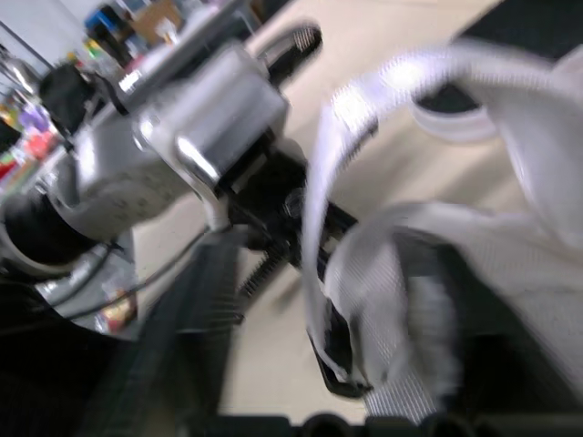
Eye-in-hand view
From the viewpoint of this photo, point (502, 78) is 8.1 cm away.
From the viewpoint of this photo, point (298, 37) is 13.5 cm away.
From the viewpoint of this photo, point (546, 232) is 10.7 cm away.
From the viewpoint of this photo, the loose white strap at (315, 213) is 10.2 cm away.
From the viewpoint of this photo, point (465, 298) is 7.4 cm away.
